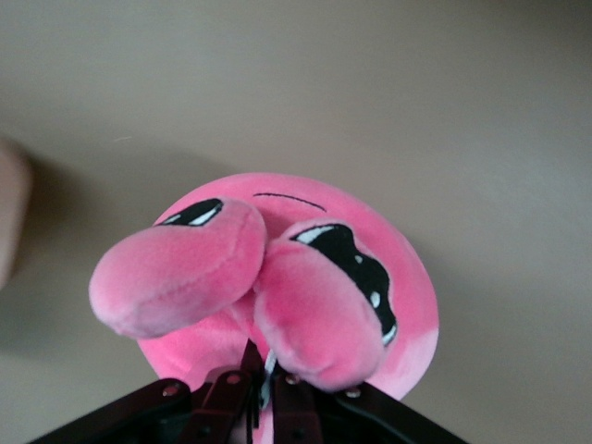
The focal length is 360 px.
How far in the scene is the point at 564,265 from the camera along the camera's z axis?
39.9 centimetres

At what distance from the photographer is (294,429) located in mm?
88

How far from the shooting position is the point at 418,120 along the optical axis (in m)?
0.366

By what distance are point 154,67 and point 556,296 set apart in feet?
1.653

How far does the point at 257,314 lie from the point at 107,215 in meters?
0.342

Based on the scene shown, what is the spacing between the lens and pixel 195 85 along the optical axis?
36.0 cm

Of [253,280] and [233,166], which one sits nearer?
[253,280]

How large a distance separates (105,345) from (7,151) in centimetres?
24.1

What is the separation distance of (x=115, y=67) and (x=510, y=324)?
515mm

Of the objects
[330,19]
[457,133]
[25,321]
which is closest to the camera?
[330,19]

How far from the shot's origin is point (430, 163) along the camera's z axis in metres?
0.375

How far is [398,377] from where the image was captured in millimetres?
150

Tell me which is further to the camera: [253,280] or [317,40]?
[317,40]

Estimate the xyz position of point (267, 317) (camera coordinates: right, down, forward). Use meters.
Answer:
(-0.009, 0.029, 0.111)

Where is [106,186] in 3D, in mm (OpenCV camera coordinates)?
(-207, -40, 384)

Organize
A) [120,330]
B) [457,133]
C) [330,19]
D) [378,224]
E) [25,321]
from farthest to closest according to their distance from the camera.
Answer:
1. [25,321]
2. [457,133]
3. [330,19]
4. [378,224]
5. [120,330]

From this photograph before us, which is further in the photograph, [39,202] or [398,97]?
[39,202]

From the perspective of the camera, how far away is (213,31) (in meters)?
0.349

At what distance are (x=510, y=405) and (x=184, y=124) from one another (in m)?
0.507

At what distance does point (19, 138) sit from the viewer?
1.223 ft

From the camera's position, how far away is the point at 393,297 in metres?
0.161

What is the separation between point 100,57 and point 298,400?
1.266 ft

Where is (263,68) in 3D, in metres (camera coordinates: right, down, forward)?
(-0.035, -0.154, 0.356)
